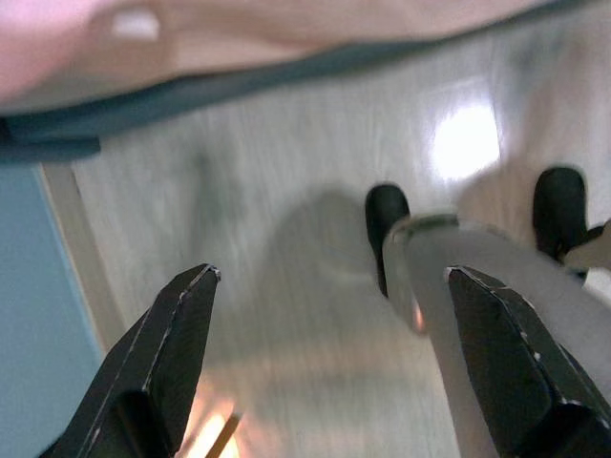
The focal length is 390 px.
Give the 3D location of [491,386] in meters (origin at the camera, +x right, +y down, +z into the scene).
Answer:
(0.041, 0.035, 0.085)

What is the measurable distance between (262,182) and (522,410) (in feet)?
1.919

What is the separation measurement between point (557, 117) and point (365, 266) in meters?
0.360

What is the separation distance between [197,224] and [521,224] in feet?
1.727

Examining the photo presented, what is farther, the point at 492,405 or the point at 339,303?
the point at 339,303

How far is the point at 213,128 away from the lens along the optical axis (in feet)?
2.040

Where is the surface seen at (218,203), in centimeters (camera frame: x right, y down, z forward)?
(-14.5, -4.0, 65.5)

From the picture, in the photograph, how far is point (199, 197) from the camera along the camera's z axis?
65.7 centimetres

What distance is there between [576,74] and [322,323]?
0.539 meters

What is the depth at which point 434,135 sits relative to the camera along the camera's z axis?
586mm

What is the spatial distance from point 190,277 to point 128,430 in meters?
0.037

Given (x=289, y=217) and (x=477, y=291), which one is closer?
(x=477, y=291)

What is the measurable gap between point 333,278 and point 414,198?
185mm

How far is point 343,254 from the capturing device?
2.115ft

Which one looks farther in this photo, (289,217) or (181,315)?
(289,217)

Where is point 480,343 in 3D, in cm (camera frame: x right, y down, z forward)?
(4.2, 2.8, 9.3)

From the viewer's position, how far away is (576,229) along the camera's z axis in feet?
1.876

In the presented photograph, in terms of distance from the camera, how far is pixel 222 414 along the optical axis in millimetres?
734

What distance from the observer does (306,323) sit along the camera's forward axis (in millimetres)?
676

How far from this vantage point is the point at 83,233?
0.723 meters

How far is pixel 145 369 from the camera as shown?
0.225ft
